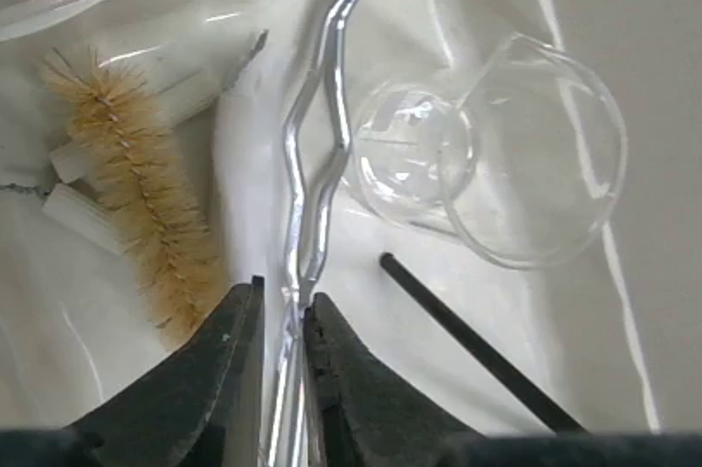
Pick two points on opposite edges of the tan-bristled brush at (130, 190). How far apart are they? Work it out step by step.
Physical span ≈ 2.7 cm
Edge pixels: (102, 203), (180, 168)
Span in the image = √((180 - 102)² + (203 - 168)²) = 85 px
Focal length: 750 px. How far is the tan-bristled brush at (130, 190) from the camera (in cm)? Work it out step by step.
Depth = focal length · physical span / span in the image = 750 · 2.7 / 85 = 23.8 cm
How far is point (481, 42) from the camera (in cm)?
26.5
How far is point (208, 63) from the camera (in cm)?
24.4
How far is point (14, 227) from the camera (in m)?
0.230
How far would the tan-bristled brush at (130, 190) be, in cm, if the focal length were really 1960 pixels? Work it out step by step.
Depth = focal length · physical span / span in the image = 1960 · 2.7 / 85 = 62.3 cm
